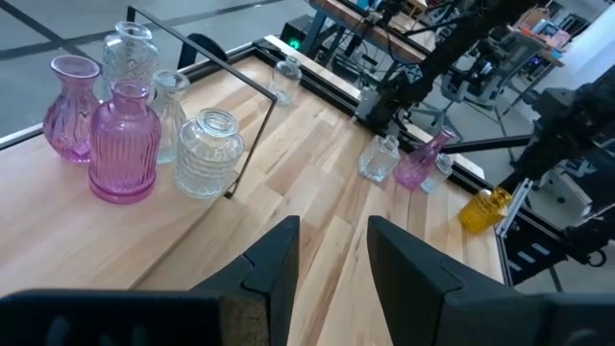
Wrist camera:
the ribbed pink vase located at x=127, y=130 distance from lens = 284 mm
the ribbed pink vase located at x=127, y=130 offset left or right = 178 mm left
